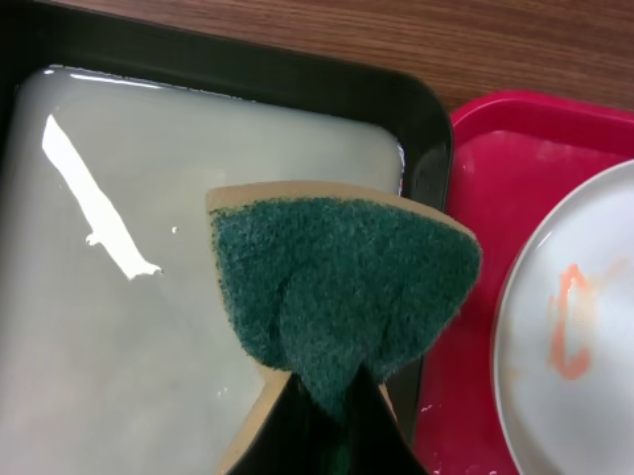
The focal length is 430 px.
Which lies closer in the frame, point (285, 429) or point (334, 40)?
point (285, 429)

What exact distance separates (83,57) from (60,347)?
122mm

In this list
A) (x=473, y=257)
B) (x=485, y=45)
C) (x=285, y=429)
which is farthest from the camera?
(x=485, y=45)

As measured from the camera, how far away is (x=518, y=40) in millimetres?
209

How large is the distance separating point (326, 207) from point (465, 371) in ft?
0.464

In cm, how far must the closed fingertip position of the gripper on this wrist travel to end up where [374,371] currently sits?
1.2

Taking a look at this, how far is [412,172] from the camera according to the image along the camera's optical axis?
0.611 ft

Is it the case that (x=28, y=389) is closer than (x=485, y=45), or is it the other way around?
(x=28, y=389)

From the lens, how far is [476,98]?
205 mm

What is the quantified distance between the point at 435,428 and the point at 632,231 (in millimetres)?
134

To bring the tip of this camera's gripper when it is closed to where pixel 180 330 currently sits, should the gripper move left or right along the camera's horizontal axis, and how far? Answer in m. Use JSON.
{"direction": "left", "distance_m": 0.061}

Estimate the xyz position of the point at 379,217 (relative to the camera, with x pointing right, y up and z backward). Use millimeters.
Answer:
(14, 4, -92)

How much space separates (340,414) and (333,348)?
0.014 m

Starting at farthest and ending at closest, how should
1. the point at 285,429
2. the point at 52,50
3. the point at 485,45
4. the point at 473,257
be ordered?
the point at 485,45 > the point at 52,50 > the point at 473,257 > the point at 285,429

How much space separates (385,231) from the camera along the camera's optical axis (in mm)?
92

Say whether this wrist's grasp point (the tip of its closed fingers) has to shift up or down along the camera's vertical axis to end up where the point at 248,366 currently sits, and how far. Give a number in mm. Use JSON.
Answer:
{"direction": "down", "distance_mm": 22}

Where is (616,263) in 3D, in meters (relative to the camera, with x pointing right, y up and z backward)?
(0.145, -0.012, -0.200)

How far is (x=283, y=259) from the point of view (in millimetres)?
89

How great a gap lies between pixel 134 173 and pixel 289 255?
0.128m

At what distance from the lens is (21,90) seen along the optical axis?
187 millimetres

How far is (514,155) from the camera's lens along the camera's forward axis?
0.659 feet

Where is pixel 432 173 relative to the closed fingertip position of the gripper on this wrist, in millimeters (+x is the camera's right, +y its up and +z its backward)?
(43, 59, -72)

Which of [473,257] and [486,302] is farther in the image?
[486,302]

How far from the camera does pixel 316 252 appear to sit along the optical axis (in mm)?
90

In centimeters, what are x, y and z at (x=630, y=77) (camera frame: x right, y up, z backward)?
(16.1, 8.3, -21.2)

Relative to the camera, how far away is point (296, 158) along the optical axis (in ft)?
0.635

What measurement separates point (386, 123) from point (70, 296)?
0.155 metres
